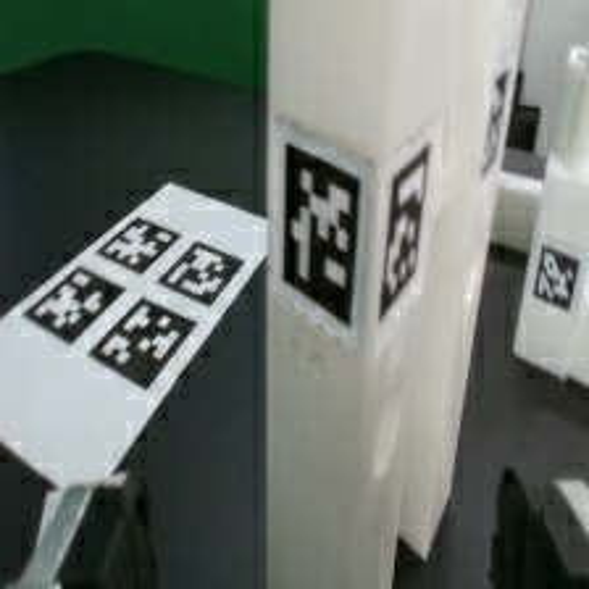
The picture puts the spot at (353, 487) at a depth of 0.100 metres.
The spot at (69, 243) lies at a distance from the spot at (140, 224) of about 0.055 metres.
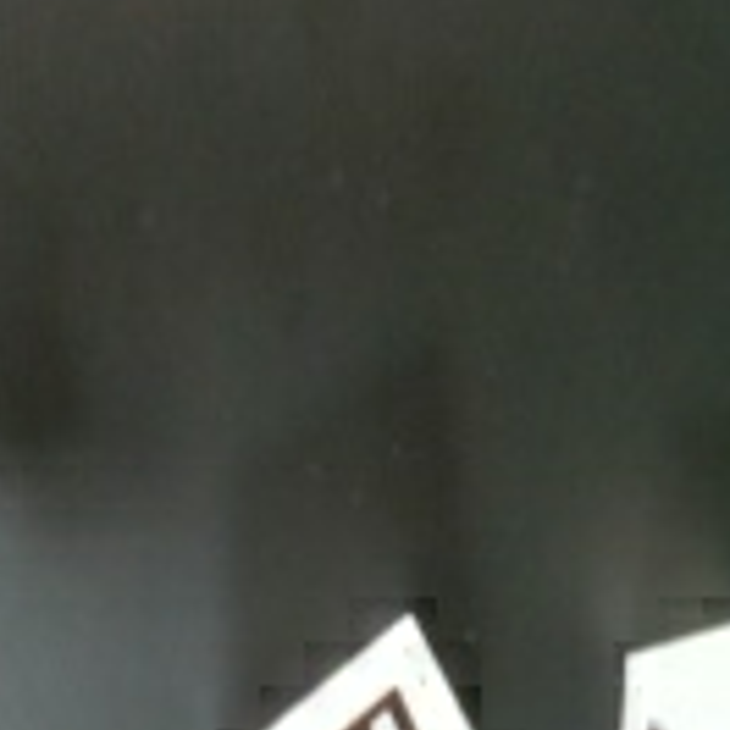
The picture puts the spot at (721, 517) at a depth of 0.145 metres.
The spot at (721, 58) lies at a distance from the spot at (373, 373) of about 0.059 metres.
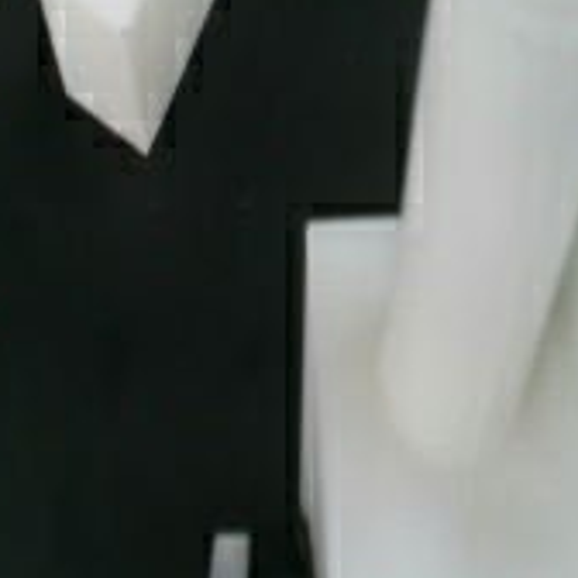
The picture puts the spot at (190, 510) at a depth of 0.140 metres.
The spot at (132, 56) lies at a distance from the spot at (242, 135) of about 0.037 metres.
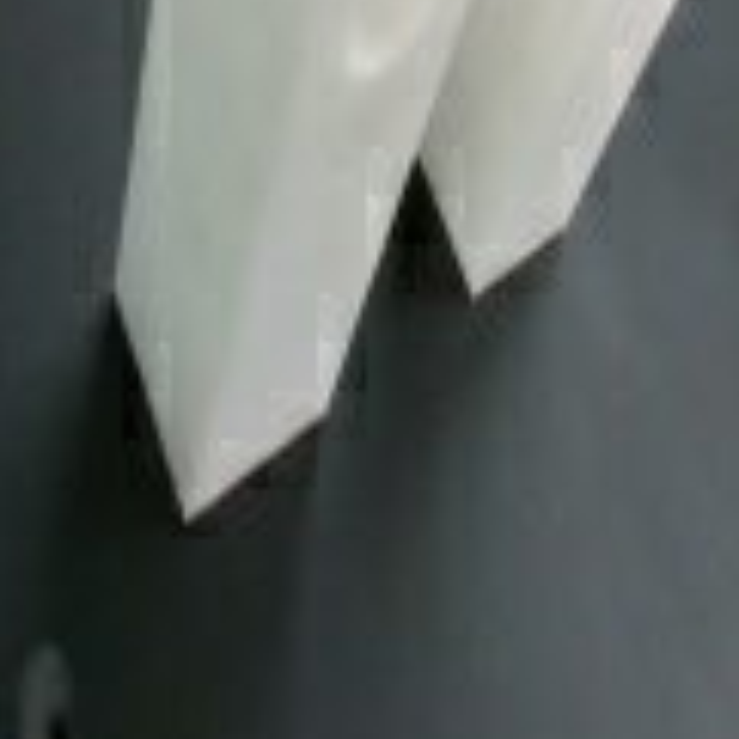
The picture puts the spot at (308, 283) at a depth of 0.151 metres.
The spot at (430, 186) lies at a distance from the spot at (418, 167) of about 0.004 metres.
